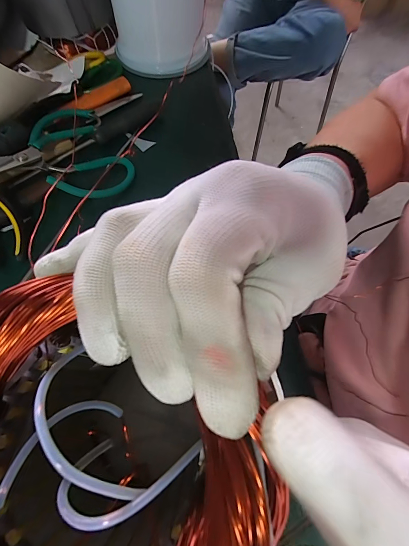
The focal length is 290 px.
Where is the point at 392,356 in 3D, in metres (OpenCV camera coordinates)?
(0.167, 0.073, 0.268)

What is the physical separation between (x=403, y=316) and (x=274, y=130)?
154.3cm

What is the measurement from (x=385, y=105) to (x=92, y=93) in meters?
0.36

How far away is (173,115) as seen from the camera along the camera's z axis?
0.39 m

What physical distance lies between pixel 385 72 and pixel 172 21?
6.714 ft

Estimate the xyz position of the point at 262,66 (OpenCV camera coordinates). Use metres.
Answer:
(0.145, -0.522, 0.703)

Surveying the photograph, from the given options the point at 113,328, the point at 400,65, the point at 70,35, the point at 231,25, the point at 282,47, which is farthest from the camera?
the point at 400,65

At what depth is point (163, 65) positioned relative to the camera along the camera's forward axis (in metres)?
0.43

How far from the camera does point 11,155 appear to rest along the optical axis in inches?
12.46

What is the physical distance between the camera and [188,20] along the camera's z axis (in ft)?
1.27

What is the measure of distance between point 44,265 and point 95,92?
37.8 centimetres

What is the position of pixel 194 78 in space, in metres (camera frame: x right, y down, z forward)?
(-0.016, -0.308, 0.441)

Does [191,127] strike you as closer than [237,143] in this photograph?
Yes

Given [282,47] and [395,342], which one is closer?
[395,342]

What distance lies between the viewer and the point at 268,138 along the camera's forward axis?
1468 millimetres

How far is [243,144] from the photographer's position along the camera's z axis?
1483 mm

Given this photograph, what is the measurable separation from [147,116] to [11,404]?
36.7 cm

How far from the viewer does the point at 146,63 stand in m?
0.42

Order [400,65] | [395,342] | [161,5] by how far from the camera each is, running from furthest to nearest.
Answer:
[400,65] → [161,5] → [395,342]

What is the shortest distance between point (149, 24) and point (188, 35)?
5.8cm

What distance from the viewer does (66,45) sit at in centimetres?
44.5

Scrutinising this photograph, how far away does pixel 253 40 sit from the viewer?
2.295 feet

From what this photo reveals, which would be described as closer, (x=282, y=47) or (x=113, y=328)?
(x=113, y=328)
